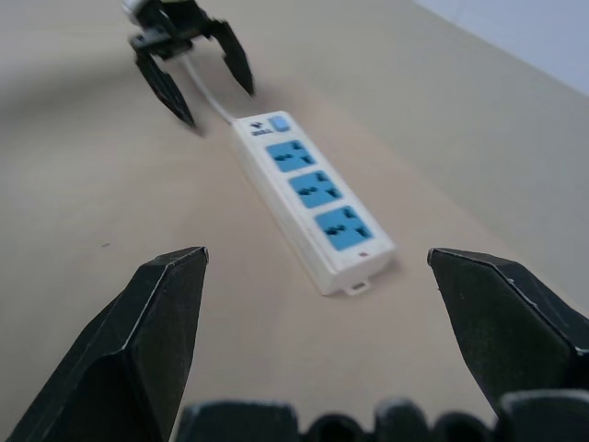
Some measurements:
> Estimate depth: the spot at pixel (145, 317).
About 6.4 cm.
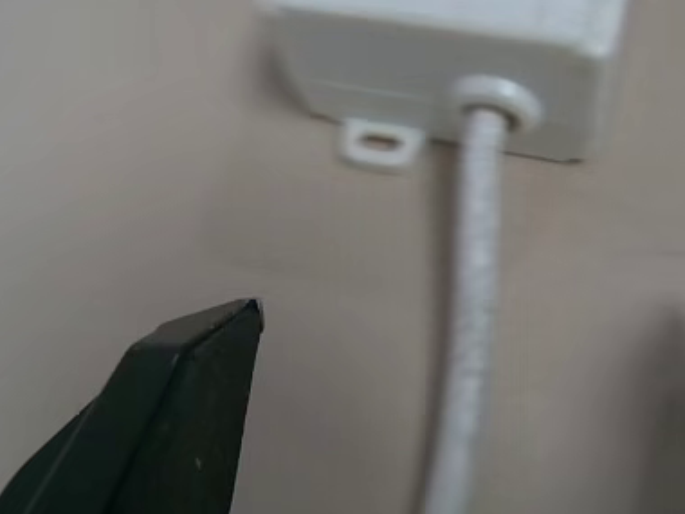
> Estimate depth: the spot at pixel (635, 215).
About 12.3 cm.
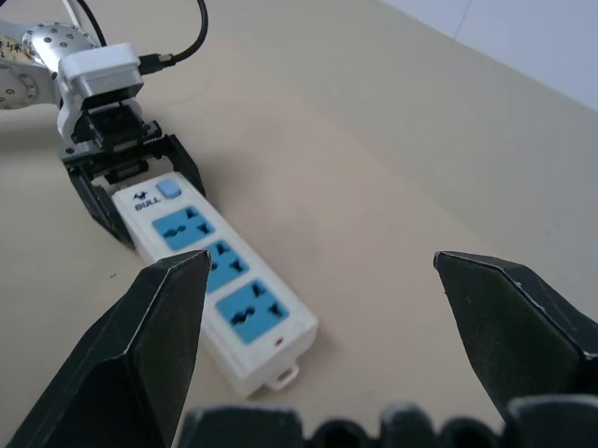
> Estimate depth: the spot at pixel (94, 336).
About 6.1 cm.
